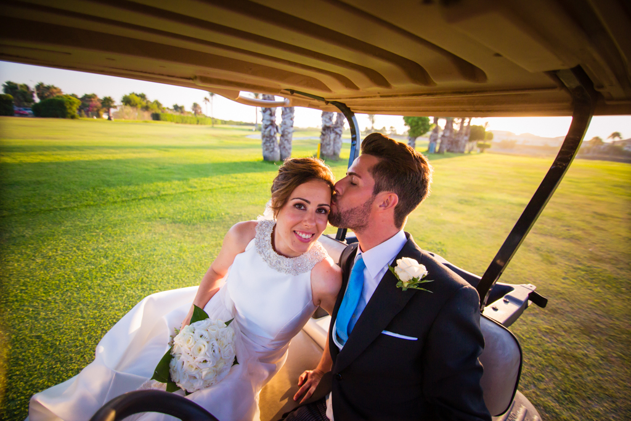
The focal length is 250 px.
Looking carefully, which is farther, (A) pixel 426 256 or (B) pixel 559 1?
(A) pixel 426 256

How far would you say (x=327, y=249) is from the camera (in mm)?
2666

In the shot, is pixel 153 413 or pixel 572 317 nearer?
pixel 153 413

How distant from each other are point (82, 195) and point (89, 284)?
17.1 feet

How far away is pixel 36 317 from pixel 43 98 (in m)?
23.8

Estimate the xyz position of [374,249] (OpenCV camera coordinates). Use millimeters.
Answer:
(393, 256, 1658)

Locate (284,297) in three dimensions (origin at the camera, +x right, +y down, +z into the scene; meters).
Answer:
(-0.24, 0.66, 1.90)

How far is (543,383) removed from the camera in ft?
8.82

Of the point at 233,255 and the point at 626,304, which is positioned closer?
the point at 233,255

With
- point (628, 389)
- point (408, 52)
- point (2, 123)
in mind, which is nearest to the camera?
point (408, 52)

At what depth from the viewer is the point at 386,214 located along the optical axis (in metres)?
1.75

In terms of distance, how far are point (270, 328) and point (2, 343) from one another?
292 centimetres

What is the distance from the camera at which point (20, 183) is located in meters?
7.57

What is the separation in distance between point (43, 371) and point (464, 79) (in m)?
3.93

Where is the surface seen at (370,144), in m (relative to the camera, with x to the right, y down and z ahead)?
(0.41, -0.49, 1.88)

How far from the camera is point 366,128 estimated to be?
19.9 m

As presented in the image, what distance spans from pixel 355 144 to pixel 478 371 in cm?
233

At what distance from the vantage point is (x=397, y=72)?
136 centimetres

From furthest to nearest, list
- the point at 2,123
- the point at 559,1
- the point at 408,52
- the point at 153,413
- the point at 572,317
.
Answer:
the point at 2,123 > the point at 572,317 > the point at 153,413 > the point at 408,52 > the point at 559,1

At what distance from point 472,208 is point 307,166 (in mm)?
9852

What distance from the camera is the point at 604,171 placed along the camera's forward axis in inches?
711

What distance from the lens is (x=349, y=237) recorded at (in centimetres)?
308

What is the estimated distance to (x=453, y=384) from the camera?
3.96 feet
